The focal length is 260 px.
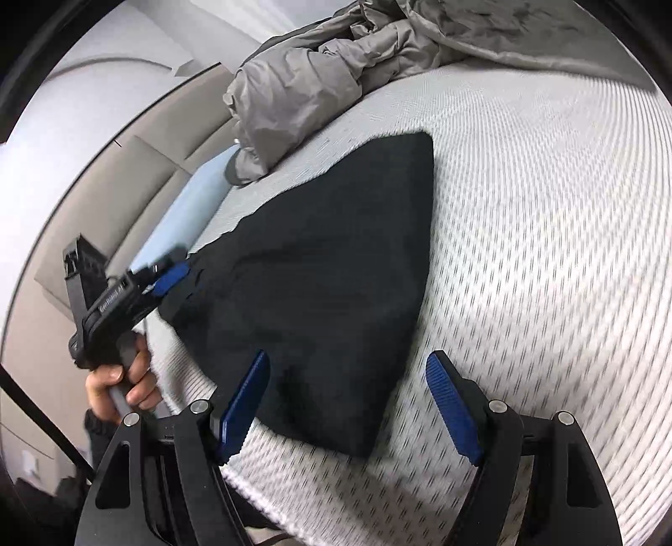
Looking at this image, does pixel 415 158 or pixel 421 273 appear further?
pixel 415 158

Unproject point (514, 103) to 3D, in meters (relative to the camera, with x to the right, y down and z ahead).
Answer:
(0.239, -0.264, 0.232)

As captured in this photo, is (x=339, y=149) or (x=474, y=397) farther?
(x=339, y=149)

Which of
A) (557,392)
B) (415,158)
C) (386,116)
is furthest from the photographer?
(386,116)

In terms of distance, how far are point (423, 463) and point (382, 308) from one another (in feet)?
0.304

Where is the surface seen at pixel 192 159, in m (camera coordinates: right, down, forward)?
(-0.892, -0.757, 1.166)

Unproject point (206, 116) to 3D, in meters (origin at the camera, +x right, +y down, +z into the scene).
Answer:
(-0.920, -1.141, 1.236)

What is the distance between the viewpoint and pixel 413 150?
0.701ft

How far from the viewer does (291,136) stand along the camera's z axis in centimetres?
58.4

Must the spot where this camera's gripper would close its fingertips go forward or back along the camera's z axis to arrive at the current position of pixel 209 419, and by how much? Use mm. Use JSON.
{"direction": "back", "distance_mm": 62}

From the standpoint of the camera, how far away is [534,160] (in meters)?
0.172

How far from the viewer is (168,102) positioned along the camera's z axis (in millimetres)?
1021

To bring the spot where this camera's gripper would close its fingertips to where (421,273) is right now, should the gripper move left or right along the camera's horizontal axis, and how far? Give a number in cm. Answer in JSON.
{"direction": "right", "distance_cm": 4.7}

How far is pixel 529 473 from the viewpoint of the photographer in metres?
0.072

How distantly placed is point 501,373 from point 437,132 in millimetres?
315

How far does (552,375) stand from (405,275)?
108mm

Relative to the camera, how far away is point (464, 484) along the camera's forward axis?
90 mm

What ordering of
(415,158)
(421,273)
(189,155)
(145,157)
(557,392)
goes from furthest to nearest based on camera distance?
(189,155)
(145,157)
(415,158)
(421,273)
(557,392)

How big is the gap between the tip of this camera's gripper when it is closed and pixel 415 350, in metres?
0.048

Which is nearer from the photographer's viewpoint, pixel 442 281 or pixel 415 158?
pixel 442 281

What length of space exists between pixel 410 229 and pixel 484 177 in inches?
4.20

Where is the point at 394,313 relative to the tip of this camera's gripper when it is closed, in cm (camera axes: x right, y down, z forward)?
(2.7, -2.3, 1.8)

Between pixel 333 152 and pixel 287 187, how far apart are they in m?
0.117

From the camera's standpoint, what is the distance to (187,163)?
1.139 m

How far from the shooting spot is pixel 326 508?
0.117 m

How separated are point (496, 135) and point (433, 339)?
0.820 ft

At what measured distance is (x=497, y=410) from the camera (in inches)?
2.58
